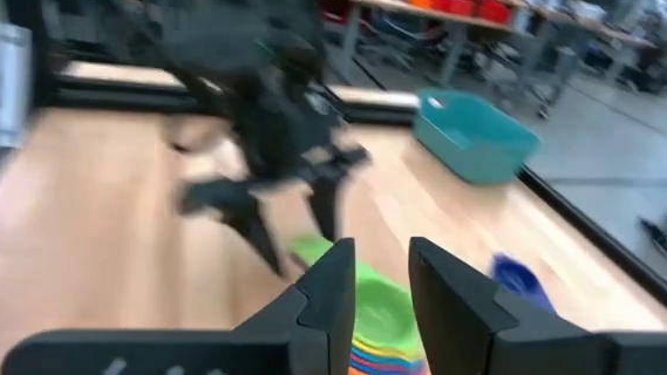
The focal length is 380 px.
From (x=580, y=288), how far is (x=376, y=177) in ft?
0.931

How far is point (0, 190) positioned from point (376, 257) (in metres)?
0.386

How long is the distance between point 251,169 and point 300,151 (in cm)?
4.8

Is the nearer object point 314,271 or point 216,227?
point 314,271

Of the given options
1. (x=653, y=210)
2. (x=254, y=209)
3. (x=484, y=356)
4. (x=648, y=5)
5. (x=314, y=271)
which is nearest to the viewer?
(x=484, y=356)

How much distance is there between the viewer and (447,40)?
371.6 centimetres

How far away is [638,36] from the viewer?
14.608 feet

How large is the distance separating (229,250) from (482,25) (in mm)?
3657

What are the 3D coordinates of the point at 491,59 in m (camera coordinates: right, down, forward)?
(1.631, -1.323, 3.832)

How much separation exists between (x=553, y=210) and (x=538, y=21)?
3.481 m

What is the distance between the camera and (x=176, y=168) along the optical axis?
46.8 centimetres

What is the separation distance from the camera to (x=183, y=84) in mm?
617

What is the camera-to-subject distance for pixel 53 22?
0.493 metres

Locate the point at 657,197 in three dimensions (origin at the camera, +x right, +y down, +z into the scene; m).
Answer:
(2.362, 0.072, 2.665)

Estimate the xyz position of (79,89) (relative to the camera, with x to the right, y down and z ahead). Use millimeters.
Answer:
(-368, -142, 554)

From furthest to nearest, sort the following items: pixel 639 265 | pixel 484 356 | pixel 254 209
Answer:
pixel 639 265 > pixel 254 209 > pixel 484 356

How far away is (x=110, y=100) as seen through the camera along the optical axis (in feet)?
1.796

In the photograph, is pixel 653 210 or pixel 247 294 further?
pixel 653 210

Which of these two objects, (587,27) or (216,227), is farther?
(587,27)

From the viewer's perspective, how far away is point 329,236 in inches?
13.98

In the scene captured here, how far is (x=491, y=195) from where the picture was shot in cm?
56.2

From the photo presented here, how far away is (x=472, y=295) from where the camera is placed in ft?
0.225

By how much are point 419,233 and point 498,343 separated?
1.341 ft
